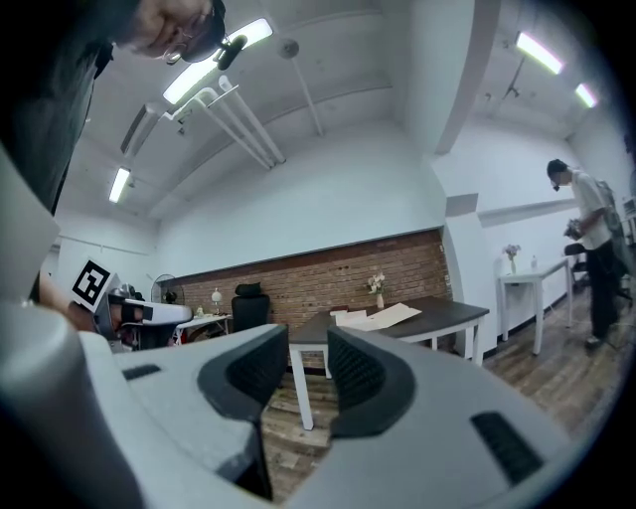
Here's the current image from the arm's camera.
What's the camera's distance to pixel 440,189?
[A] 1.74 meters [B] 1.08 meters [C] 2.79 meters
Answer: B
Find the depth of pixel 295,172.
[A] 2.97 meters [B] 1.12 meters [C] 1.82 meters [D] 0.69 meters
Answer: C
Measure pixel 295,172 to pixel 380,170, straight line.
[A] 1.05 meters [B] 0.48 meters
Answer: A
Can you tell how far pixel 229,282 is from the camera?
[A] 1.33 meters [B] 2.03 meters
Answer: B
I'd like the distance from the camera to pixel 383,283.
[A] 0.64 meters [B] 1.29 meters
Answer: B
